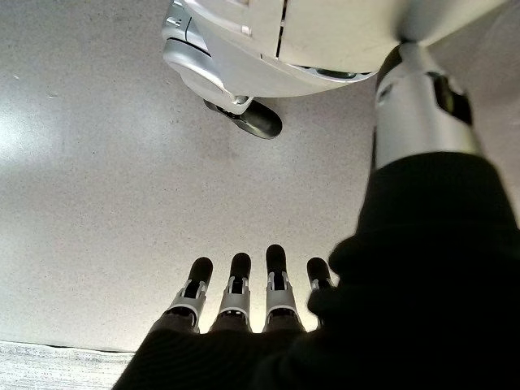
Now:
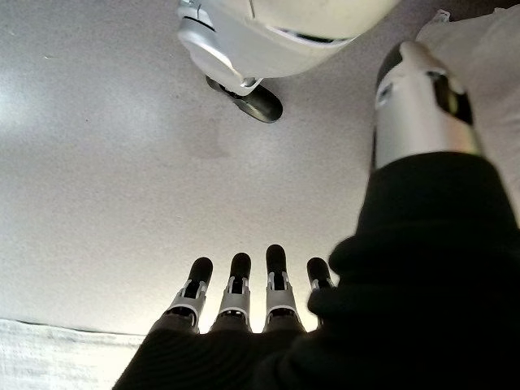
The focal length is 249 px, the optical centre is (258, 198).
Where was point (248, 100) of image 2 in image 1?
[246, 119]
